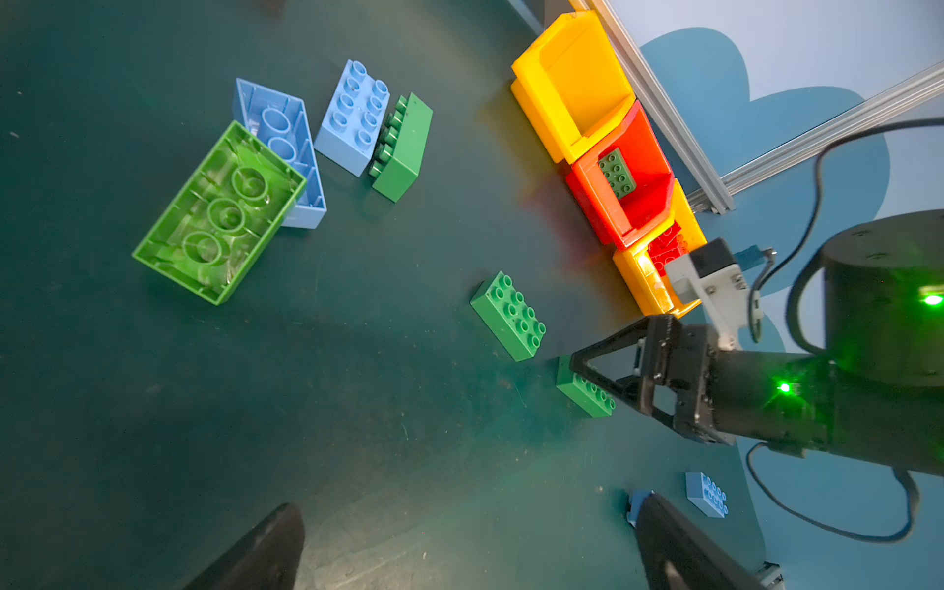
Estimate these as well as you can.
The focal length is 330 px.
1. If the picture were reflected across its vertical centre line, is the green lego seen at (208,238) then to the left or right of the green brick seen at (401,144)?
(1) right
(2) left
1
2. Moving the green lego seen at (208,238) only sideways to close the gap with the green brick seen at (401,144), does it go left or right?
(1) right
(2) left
1
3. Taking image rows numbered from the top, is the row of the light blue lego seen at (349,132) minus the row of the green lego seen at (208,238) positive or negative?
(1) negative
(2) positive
1
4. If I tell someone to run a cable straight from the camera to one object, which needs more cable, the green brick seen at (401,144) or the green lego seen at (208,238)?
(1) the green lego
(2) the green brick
2
